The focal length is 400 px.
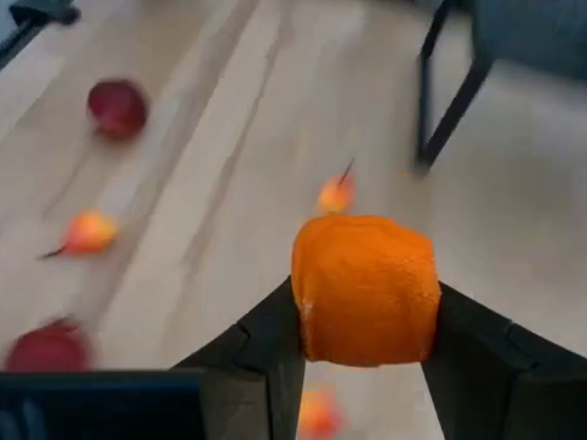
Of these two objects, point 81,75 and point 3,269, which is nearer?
point 3,269

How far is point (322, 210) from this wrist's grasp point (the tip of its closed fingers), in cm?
23.9

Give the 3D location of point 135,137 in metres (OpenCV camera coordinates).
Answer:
(-0.140, -0.074, 0.359)

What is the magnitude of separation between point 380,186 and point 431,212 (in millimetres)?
53

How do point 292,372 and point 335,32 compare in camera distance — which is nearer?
point 292,372

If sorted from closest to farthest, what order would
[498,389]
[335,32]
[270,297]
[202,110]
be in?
[498,389], [270,297], [202,110], [335,32]

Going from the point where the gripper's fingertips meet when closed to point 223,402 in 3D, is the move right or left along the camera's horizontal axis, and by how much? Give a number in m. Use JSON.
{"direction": "left", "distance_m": 0.025}

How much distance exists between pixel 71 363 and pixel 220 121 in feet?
0.80

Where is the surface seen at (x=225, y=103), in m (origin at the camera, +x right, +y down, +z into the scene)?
(-0.067, -0.117, 0.399)

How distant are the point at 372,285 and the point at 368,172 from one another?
1.008 ft

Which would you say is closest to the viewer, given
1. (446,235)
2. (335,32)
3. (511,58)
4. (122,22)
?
(511,58)

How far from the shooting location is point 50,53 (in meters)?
0.40

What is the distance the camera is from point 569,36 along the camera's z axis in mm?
310

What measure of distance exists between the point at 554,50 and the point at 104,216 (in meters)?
0.37

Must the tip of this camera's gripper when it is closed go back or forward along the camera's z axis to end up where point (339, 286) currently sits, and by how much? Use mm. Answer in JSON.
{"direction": "back", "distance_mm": 25}

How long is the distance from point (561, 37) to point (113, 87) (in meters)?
0.37

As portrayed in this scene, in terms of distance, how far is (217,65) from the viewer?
426mm

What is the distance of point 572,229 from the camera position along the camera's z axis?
1.250 ft

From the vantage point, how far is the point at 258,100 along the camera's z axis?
1.335 ft

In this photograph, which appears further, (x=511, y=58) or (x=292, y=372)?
(x=511, y=58)

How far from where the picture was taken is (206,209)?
1.089 ft

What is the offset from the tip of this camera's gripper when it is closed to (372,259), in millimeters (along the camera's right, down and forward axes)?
(0, -10, -24)

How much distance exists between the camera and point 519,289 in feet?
1.10

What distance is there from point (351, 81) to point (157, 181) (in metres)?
0.25

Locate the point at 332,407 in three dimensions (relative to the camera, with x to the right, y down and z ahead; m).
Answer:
(0.025, 0.120, 0.250)

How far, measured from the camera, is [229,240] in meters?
0.32

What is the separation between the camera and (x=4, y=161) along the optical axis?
327 millimetres
